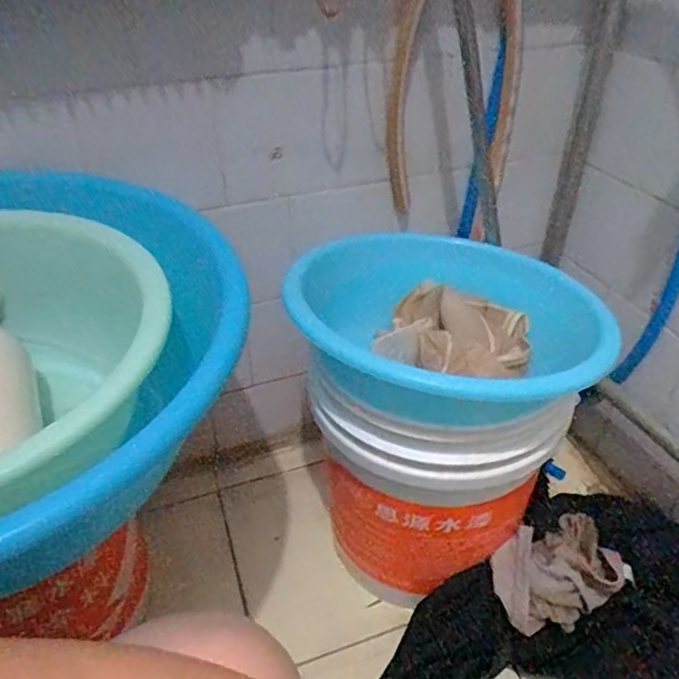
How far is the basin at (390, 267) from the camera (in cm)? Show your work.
Opposite edges: (284, 306), (620, 340)
Actual span ~ 36.8 cm
Span in pixels = sqrt((620 - 284)**2 + (340 - 306)**2) = 338 px
Focal length ~ 580 px
Distance from the camera = focal length * actual span / span in pixels = 580 * 36.8 / 338 = 63.1 cm
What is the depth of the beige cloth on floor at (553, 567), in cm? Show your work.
Opposite edges: (505, 610), (598, 532)
Actual span ~ 15.1 cm
Span in pixels = sqrt((598 - 505)**2 + (610 - 532)**2) = 121 px
Distance from the camera = focal length * actual span / span in pixels = 580 * 15.1 / 121 = 72.4 cm
